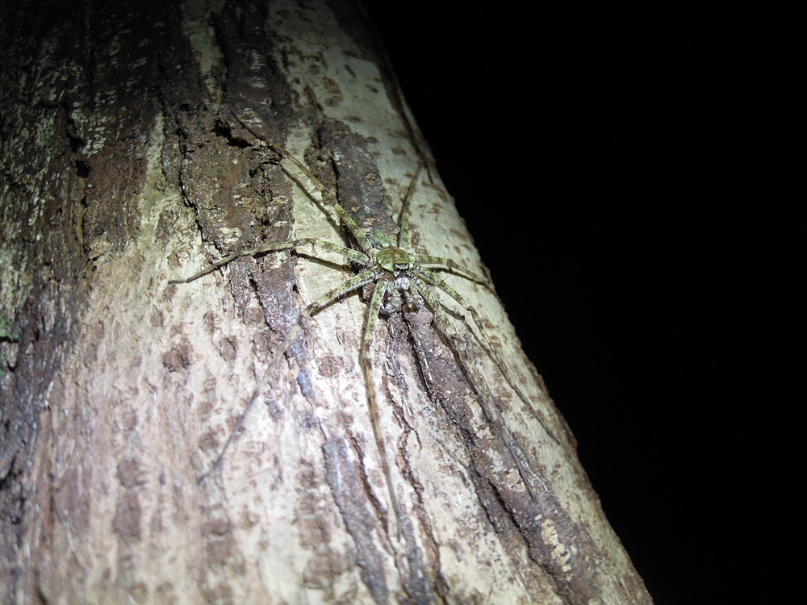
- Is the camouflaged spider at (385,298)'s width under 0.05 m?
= no
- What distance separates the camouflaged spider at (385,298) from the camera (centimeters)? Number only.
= 11.8
